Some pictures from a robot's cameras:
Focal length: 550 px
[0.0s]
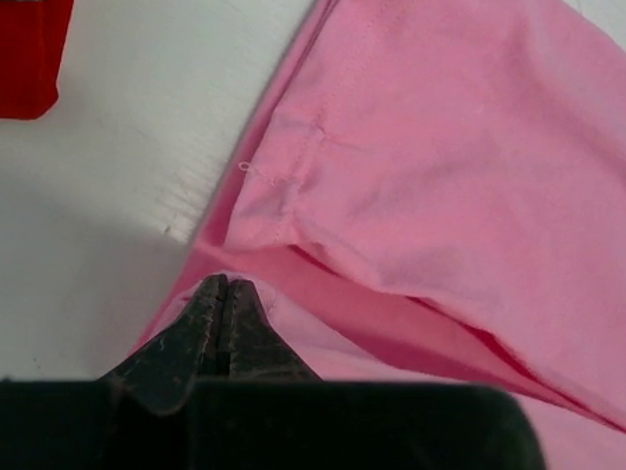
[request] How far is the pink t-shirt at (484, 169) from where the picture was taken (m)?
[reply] Approximately 0.231m.
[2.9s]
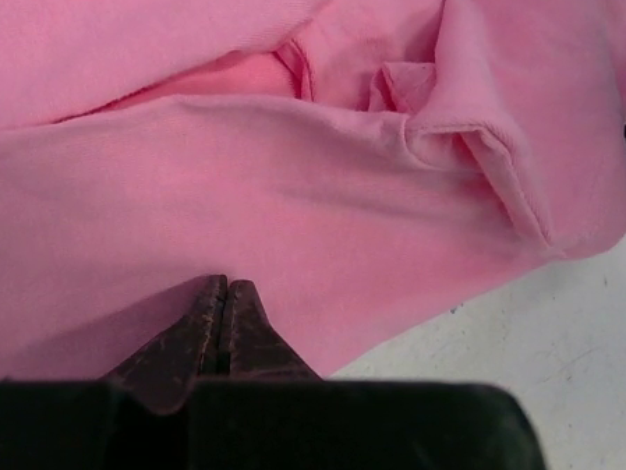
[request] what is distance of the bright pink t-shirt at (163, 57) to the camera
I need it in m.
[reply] Approximately 0.133m.
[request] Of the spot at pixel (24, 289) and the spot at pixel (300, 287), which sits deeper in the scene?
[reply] The spot at pixel (300, 287).
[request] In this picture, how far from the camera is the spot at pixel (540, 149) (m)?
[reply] Approximately 0.175m.
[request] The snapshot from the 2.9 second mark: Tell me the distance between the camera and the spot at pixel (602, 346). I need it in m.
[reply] Approximately 0.261m.
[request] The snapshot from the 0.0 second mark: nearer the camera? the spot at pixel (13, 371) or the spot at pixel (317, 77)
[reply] The spot at pixel (13, 371).
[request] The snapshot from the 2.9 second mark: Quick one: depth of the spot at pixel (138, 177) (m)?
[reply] Approximately 0.130m.
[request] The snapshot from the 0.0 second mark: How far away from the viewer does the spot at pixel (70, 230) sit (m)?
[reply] Approximately 0.181m.
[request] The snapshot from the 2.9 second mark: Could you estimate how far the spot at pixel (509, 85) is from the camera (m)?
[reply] Approximately 0.175m.
